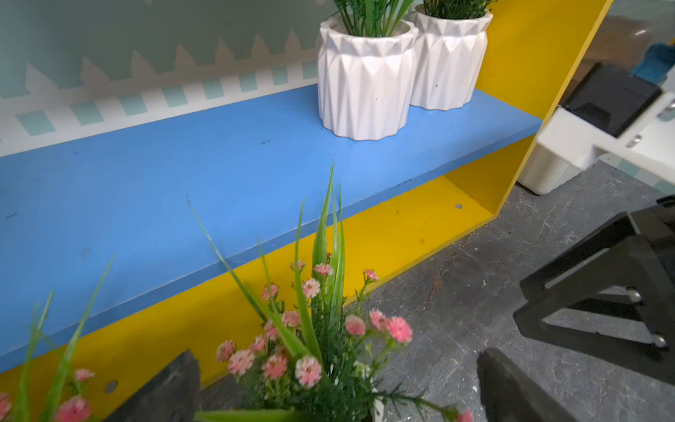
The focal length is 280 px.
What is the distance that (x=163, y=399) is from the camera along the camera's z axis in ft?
0.250

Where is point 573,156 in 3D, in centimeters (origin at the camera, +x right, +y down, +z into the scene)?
(12.9, -2.8, 15.5)

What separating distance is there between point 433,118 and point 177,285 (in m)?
0.273

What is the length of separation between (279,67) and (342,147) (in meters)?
0.338

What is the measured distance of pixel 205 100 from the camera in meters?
0.484

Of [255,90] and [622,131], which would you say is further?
[255,90]

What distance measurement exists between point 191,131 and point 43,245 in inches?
5.51

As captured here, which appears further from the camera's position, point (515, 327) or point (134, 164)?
point (515, 327)

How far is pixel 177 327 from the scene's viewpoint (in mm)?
276

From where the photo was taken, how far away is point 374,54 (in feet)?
0.732

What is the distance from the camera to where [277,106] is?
313mm

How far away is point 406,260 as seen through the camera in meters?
0.336

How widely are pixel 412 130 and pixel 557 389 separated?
25.9cm

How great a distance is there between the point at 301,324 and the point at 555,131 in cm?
16.8

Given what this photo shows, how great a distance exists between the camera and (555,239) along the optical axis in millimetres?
374

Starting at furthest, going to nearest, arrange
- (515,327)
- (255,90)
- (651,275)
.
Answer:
(255,90)
(515,327)
(651,275)

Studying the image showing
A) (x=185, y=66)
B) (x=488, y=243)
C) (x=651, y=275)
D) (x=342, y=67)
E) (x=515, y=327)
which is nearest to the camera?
(x=651, y=275)

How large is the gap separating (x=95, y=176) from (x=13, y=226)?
5.6 cm

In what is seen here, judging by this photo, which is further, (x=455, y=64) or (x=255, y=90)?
(x=255, y=90)

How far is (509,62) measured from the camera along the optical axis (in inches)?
12.26

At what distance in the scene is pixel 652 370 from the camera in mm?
139

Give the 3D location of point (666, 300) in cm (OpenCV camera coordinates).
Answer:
(14.8, 3.8, 12.7)

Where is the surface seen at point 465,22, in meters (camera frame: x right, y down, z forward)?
(0.119, -0.164, 0.262)
